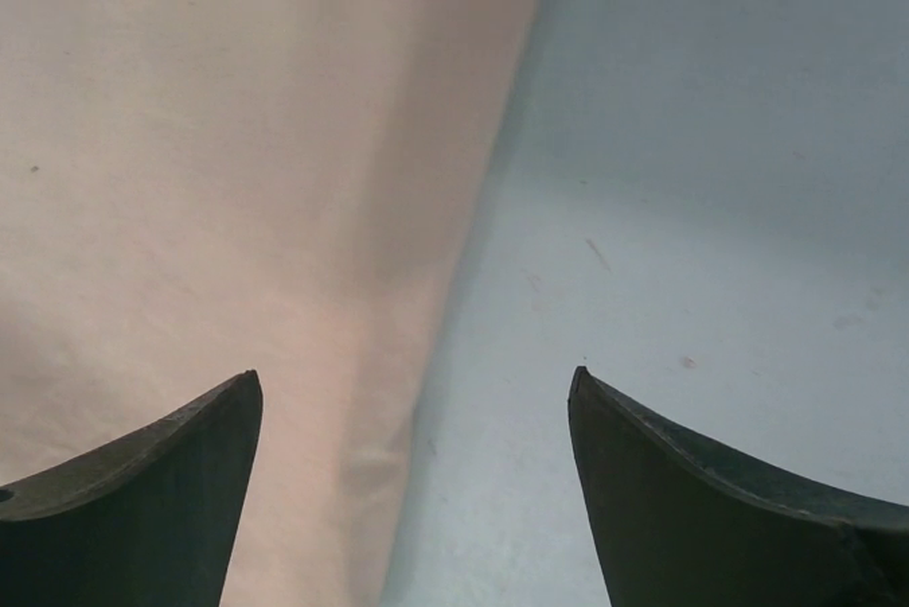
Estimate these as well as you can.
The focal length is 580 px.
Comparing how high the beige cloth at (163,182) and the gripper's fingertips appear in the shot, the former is higher.
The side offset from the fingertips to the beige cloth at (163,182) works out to 0.090 metres to the left.
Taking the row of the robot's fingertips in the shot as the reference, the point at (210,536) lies below it.
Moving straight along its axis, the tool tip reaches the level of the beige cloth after 0.089 metres.
